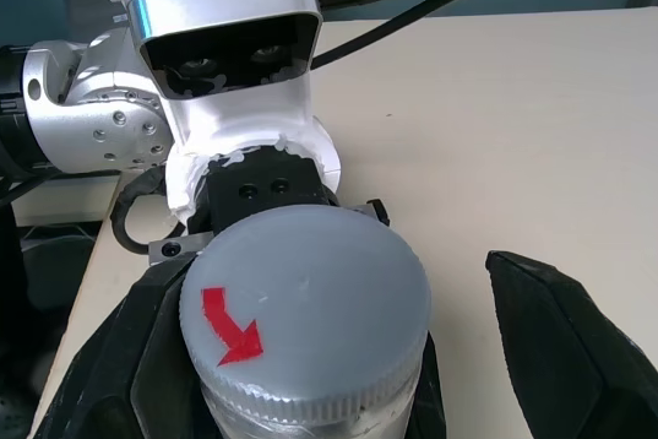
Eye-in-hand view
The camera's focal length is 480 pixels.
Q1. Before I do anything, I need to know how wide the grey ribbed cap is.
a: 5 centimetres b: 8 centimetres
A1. a

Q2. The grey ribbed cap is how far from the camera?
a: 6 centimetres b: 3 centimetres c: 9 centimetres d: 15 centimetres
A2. c

